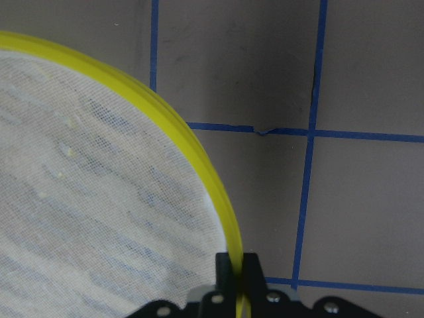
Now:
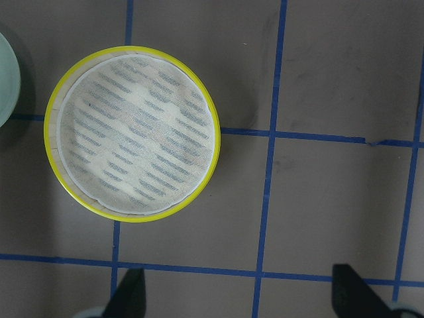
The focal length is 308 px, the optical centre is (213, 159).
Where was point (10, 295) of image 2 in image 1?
out of view
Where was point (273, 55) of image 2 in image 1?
[148, 36]
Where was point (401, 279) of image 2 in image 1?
[300, 277]
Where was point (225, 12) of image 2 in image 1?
out of view
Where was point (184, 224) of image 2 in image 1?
hidden
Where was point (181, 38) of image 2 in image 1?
[50, 21]
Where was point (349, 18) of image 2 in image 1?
out of view
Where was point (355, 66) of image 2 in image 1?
[239, 46]
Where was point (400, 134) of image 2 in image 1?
[293, 122]
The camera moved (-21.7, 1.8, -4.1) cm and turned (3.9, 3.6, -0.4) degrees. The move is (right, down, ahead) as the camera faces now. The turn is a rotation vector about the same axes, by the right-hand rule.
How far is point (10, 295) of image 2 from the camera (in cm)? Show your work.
Same point in image 1: out of view, so can't triangulate
Depth by eye ~ 52.7 cm
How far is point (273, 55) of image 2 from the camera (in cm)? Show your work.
Same point in image 1: (148, 36)
Lens distortion: small
Without the rotation = (148, 36) rotated by (-3.9, -3.6, 0.4) degrees = (130, 58)
Shift in x = 130 - 273 = -143 px
Pixels from centre = 130 - 213 = -83 px
Depth = (focal length * move right - pixels from centre * move ahead) / shift = (308 * (-21.7) - (-83) * (-4.1)) / (-143) = (-6683.6 - 340.3) / (-143) = -7023.9 / (-143) = 49.1 cm
